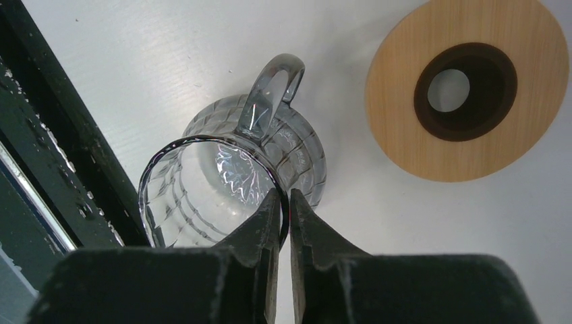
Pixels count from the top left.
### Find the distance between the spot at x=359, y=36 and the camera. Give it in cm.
That's 19.9 centimeters.

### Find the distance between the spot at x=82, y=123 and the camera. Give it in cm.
That's 24.9 centimeters.

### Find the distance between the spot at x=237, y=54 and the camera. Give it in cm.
That's 21.0 centimeters.

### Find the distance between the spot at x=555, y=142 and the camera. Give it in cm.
That's 21.0 centimeters.

